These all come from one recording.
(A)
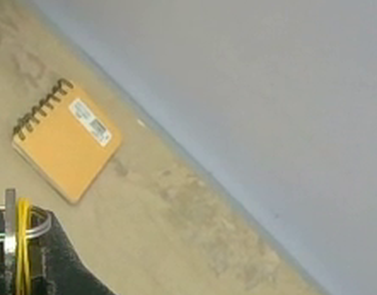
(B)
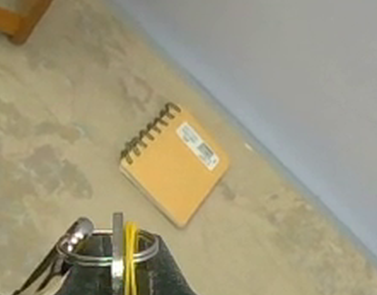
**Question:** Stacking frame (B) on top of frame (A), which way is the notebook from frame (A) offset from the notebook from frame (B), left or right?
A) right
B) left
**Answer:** B

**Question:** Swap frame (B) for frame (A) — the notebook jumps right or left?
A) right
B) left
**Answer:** B

